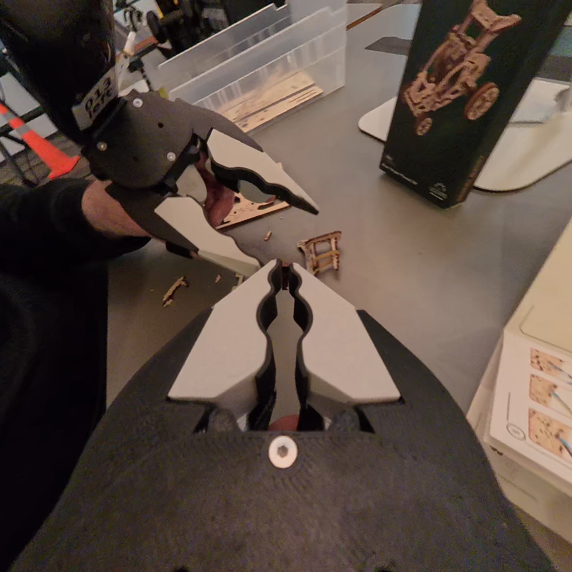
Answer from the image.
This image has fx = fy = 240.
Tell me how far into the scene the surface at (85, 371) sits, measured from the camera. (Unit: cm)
Roughly 24.2 centimeters from the viewpoint.
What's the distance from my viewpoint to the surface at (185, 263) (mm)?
Roughly 287 millimeters.
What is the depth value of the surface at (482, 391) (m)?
Looks like 0.143 meters.
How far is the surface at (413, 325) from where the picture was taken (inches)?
Approximately 6.9 inches.
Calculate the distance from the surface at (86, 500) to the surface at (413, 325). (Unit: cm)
The distance is about 18.6 centimeters.
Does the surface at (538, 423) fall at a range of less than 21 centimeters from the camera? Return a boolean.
True
